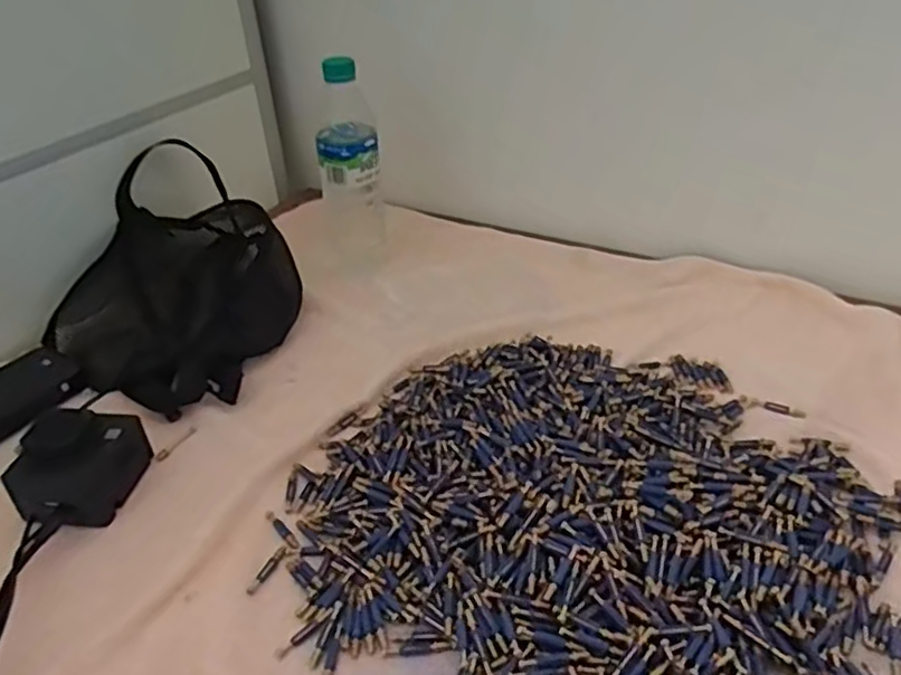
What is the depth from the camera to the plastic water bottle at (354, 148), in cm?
76.3
